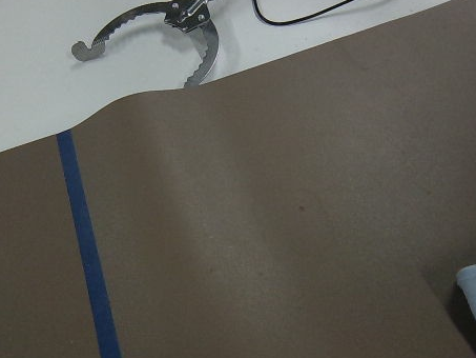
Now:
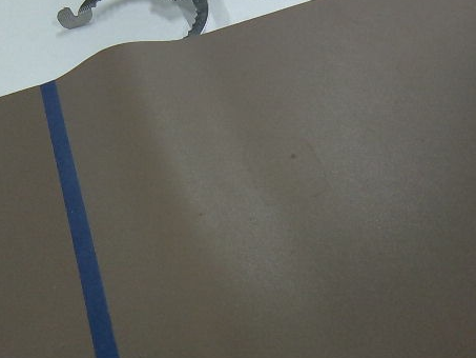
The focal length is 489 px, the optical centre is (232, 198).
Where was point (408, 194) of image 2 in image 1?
[414, 249]
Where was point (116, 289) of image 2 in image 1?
[130, 345]
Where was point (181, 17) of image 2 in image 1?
[192, 48]
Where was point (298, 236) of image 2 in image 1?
[307, 292]
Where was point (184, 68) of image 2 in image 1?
[195, 117]
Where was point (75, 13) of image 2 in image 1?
[88, 46]
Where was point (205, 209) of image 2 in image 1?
[216, 263]
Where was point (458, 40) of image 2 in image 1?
[465, 86]
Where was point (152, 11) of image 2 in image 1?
[164, 42]
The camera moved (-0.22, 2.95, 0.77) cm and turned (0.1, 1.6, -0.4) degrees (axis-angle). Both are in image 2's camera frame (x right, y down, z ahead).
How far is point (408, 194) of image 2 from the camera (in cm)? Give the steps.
Match in image 1: (414, 249)
Lens distortion: small
With the camera's turn undone = (414, 249) rotated by (-0.1, -1.6, 0.4) degrees = (398, 251)
Shift in y = 251 − 194 = 57 px
Pixels from centre = 251 − 198 = 53 px
Depth = (focal length × move down − pixels from centre × move ahead) ÷ shift = (489 × 2.95 − 53 × 0.77) ÷ 57 = (1442.55 − 40.81) ÷ 57 = 1401.74 ÷ 57 = 24.6 cm
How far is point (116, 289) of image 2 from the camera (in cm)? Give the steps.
Match in image 1: (130, 345)
Lens distortion: small
With the camera's turn undone = (130, 345) rotated by (-0.1, -1.6, 0.4) degrees = (115, 346)
Shift in y = 346 − 289 = 57 px
Pixels from centre = 346 − 198 = 148 px
Depth = (focal length × move down − pixels from centre × move ahead) ÷ shift = (489 × 2.95 − 148 × 0.77) ÷ 57 = (1442.55 − 113.96) ÷ 57 = 1328.59 ÷ 57 = 23.3 cm
